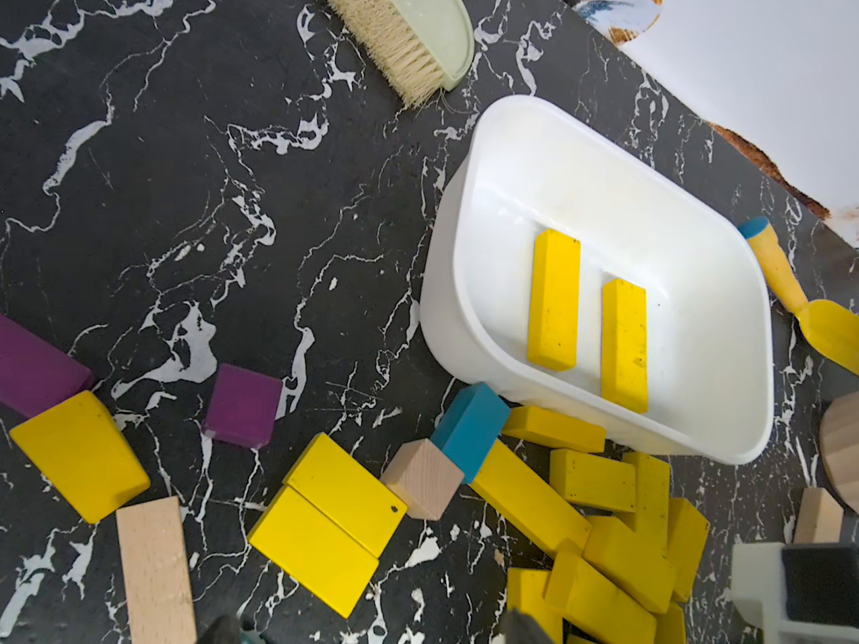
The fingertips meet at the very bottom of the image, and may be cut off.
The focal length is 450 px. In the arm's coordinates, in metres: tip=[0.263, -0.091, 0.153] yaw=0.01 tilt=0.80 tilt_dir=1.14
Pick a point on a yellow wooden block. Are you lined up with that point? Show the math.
Yellow wooden block: at (297, 537)
Spot straight below the gripper: (259, 561)
Gap right in the picture ~ 0.015 m
Gap up in the picture ~ 0.011 m
Picture right, in the arm's axes = (cos(yaw), sin(yaw)) = (cos(0.01), sin(0.01)) = (1.000, 0.010)
Picture up, in the arm's axes = (-sin(yaw), cos(yaw)) = (-0.010, 1.000)
Move = gap right * picture right + gap up * picture up = 0.015 * (1.000, 0.010) + 0.011 * (-0.010, 1.000) = (0.015, 0.011) m
Goal = tip + move = (0.263, -0.091) + (0.015, 0.011) = (0.278, -0.080) m
Length of the move = sqrt(0.015**2 + 0.011**2) = 0.019 m
Lined up (within 0.02 m)? 0.019 < 0.02, so yes
